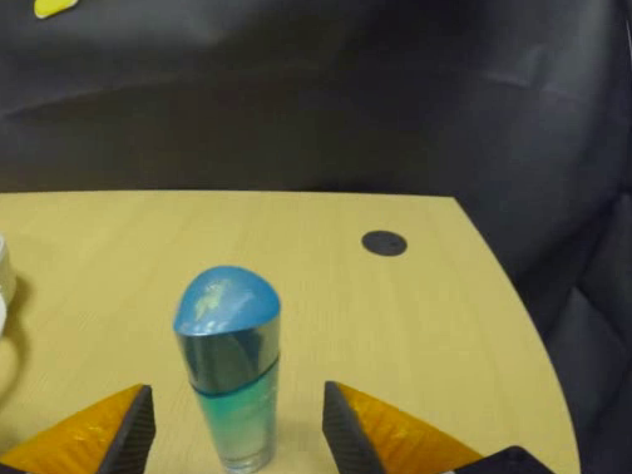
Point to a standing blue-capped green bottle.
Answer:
[228,365]

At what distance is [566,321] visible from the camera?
2.357 ft

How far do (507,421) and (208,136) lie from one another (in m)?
0.533

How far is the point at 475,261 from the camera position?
41.9 centimetres

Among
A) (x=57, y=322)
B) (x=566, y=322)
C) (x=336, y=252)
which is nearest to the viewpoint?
(x=57, y=322)

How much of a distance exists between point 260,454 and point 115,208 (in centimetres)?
48.2

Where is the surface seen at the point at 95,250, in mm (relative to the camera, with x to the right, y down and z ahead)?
(-267, 20, 431)

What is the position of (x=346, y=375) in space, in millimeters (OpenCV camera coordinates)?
(27, 117, 282)

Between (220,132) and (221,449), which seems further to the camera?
(220,132)

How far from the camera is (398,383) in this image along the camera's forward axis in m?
0.275

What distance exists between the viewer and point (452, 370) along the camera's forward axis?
0.930ft

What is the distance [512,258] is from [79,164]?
0.774 meters

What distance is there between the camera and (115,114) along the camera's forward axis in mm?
529

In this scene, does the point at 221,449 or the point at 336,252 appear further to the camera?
the point at 336,252

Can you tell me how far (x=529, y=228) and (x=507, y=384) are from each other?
418 millimetres

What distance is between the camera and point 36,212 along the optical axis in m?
0.530

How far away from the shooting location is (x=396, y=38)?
17.54 inches

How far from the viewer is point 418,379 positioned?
27.8 cm
